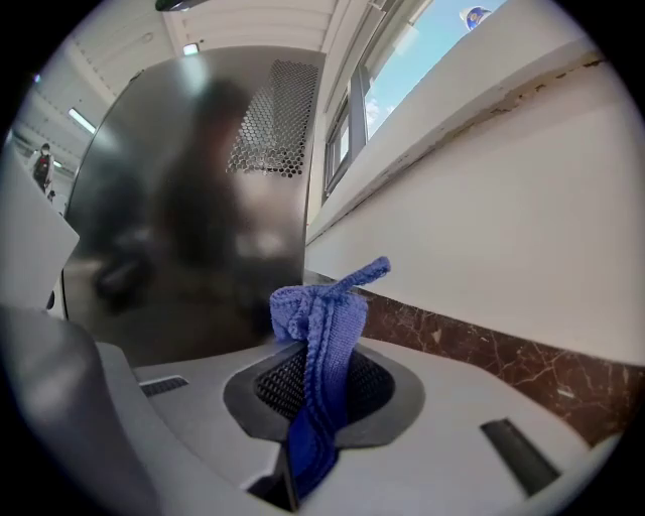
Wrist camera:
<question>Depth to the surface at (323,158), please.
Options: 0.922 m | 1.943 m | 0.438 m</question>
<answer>1.943 m</answer>
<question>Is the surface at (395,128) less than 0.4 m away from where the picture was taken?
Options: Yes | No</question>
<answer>Yes</answer>
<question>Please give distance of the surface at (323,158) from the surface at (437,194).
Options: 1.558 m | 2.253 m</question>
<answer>2.253 m</answer>
